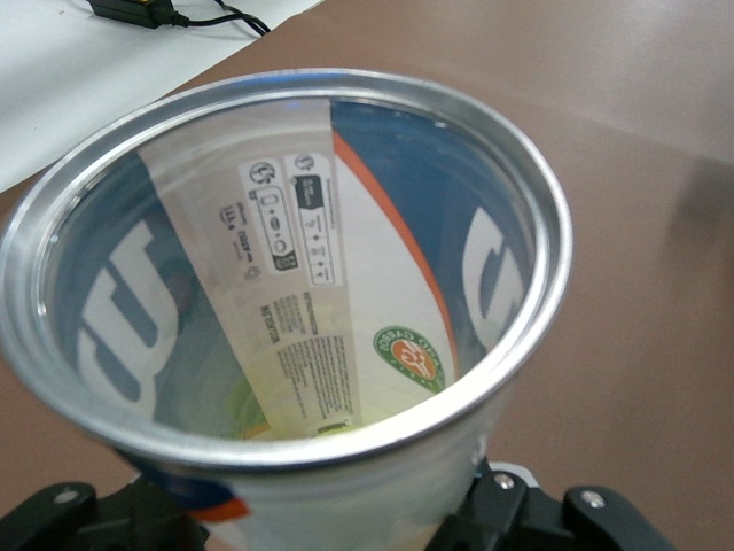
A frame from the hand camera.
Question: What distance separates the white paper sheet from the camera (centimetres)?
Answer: 48.9

